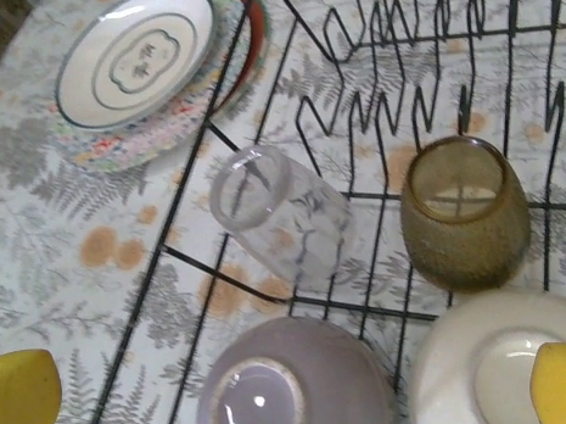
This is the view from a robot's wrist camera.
### Is the amber cup more or less of a hazard to an arm working on the left side of the view than to one on the right?
less

### Is the amber cup in the direction the gripper goes when it moves left in the camera image?
no

